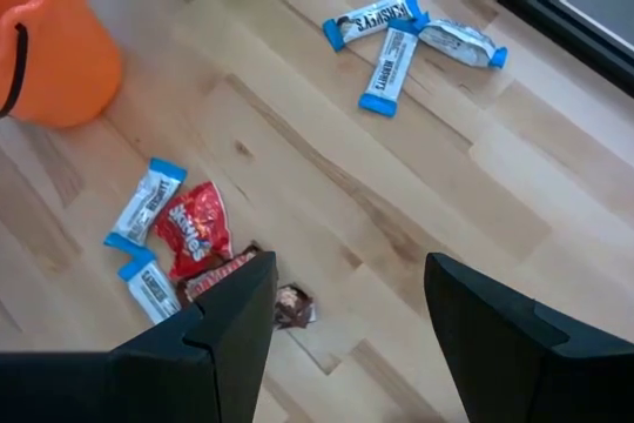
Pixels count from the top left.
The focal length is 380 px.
Query: In image space from the wrist cam, does the gripper go up or down toward the orange bucket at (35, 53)?
Result: Move up in the image.
Query: What distance separates the orange bucket from the camera?
Result: Roughly 0.272 m.
Query: Where does the orange bucket sit, left or right, with respect to the gripper?
Result: Left, no doubt.
